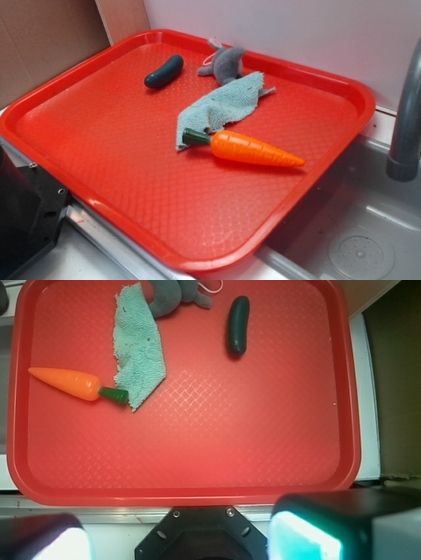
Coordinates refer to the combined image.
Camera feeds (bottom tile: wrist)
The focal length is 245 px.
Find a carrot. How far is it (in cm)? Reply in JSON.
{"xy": [69, 383], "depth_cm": 26.2}
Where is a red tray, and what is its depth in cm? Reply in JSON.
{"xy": [218, 448], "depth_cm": 28.6}
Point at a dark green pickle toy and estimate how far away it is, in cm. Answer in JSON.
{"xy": [237, 325], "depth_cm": 27.2}
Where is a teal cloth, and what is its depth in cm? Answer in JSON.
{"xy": [138, 344], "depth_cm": 27.0}
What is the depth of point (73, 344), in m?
0.289
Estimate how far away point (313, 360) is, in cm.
29.4
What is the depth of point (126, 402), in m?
0.285
